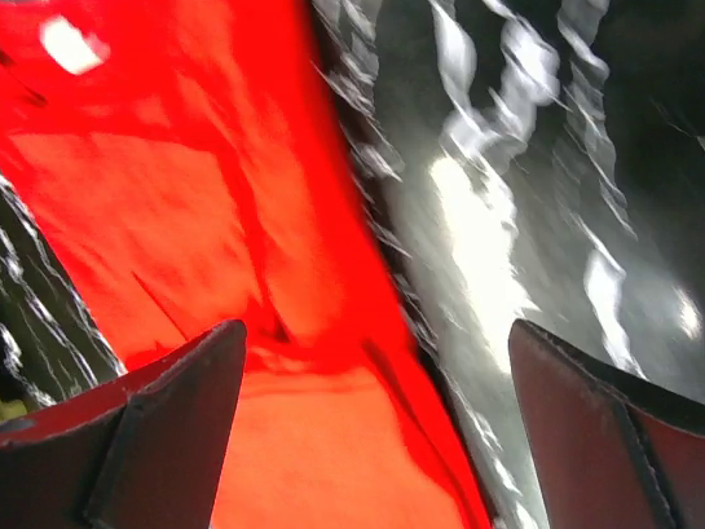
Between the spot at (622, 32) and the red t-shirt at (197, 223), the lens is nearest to the spot at (622, 32).
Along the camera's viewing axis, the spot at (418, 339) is 26 cm out.
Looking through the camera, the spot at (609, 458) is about 8 cm away.
